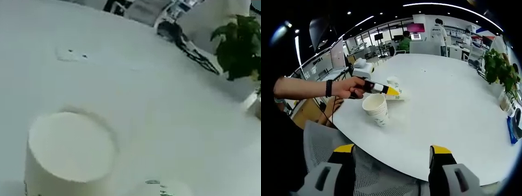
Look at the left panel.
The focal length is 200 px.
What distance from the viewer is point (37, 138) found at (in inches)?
3.83

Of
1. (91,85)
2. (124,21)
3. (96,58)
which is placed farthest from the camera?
(124,21)

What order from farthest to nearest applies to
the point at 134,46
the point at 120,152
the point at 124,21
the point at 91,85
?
1. the point at 124,21
2. the point at 134,46
3. the point at 91,85
4. the point at 120,152

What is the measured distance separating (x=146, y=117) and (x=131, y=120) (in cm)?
3.3

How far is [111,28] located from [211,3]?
41.20 inches

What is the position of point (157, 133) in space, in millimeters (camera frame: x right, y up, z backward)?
(40, -52, -284)

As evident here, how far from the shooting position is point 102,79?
0.355 meters

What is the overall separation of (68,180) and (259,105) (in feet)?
2.450

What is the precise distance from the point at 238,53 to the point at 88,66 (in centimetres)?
51.2

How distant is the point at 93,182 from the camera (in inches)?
3.59

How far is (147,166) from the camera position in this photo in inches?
8.68

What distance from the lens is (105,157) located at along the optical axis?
0.104 m

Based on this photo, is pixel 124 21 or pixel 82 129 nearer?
pixel 82 129

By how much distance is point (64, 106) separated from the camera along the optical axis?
254 mm

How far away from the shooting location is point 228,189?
0.233 meters

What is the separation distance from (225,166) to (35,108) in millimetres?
298

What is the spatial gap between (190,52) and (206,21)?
1.970 ft

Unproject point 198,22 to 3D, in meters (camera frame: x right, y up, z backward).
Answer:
(0.487, 0.618, -1.417)

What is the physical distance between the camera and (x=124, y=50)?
1.767 ft

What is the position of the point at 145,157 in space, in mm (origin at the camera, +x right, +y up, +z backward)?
(17, -73, -233)

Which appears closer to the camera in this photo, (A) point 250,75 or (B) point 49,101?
(B) point 49,101

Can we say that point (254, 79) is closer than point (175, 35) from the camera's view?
Yes

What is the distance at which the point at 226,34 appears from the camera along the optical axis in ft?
2.100
